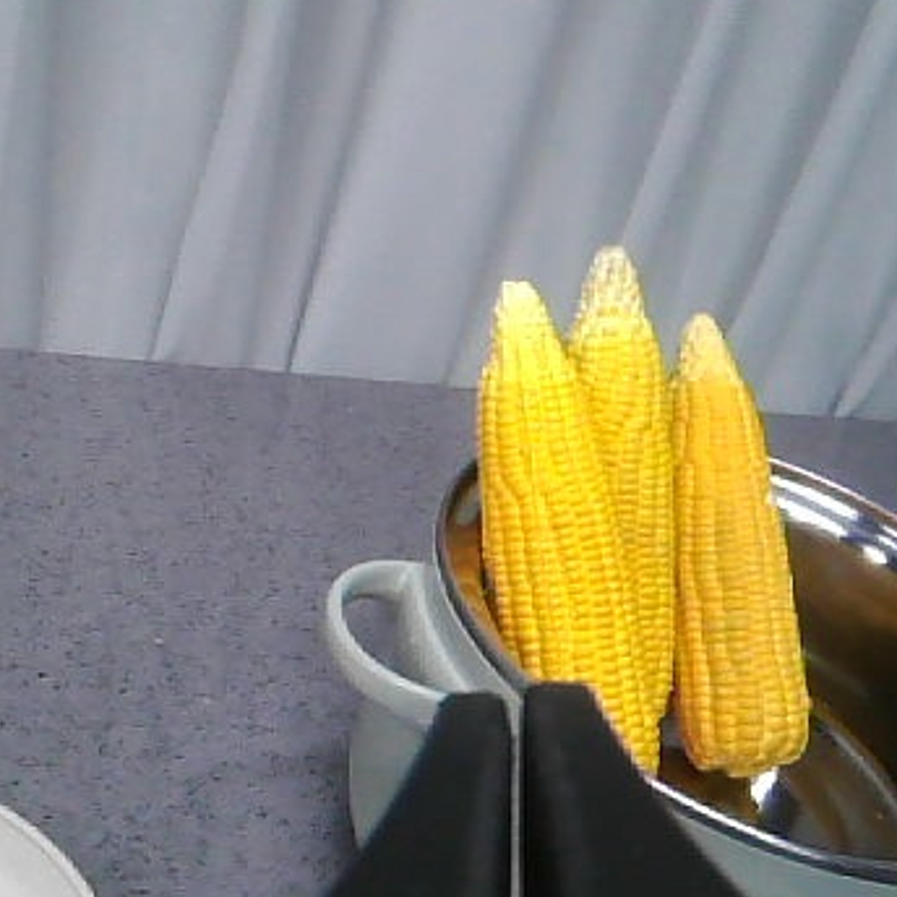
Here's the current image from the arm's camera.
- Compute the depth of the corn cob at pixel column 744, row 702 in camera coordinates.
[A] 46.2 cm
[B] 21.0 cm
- [A] 46.2 cm
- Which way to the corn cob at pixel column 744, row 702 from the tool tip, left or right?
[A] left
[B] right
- [B] right
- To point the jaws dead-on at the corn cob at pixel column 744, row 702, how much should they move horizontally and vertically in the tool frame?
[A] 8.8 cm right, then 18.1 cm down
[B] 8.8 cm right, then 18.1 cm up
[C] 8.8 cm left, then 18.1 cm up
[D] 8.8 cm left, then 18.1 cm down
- [A] 8.8 cm right, then 18.1 cm down
